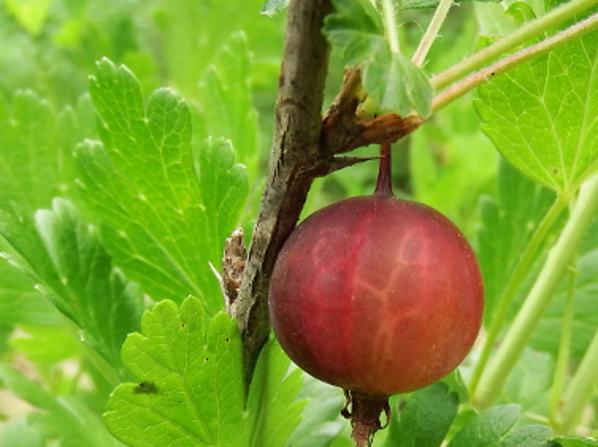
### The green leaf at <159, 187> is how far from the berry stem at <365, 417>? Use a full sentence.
Taking depth into account, the berry stem at <365, 417> and the green leaf at <159, 187> are 1.3 inches apart.

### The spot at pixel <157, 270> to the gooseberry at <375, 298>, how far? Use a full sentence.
Between the spot at pixel <157, 270> and the gooseberry at <375, 298>, the distance is 1.4 inches.

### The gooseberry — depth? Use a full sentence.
The picture puts the gooseberry at a depth of 3.6 inches.

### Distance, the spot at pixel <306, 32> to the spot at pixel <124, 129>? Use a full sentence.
The segment joining the spot at pixel <306, 32> and the spot at pixel <124, 129> has a length of 1.3 inches.

